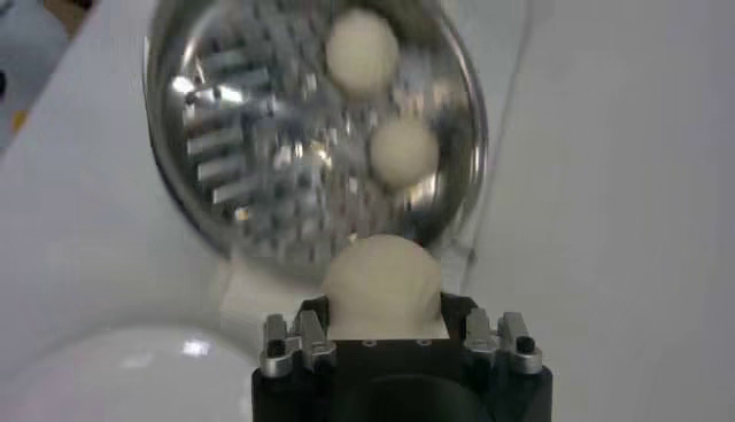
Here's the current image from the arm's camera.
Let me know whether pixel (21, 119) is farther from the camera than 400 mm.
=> Yes
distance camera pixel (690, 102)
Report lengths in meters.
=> 0.442 m
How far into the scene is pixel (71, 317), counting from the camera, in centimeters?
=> 38.9 cm
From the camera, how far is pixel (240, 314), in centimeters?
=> 28.0 cm
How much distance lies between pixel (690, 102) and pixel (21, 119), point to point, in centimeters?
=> 115.8 cm
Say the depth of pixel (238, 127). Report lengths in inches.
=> 13.2 in
